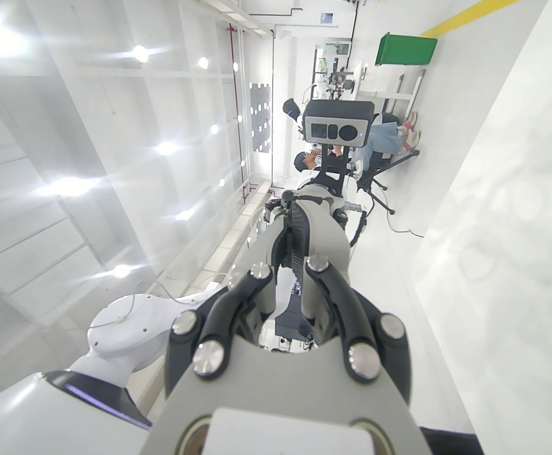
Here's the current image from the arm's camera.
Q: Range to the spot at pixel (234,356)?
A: approximately 6.4 centimeters
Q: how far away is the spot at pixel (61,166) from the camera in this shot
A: approximately 274.0 centimeters
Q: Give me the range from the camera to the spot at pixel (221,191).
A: approximately 563.2 centimeters
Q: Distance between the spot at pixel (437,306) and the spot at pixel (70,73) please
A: approximately 410.8 centimeters
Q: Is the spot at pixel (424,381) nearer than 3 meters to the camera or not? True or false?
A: true
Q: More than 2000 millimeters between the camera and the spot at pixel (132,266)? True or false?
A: true
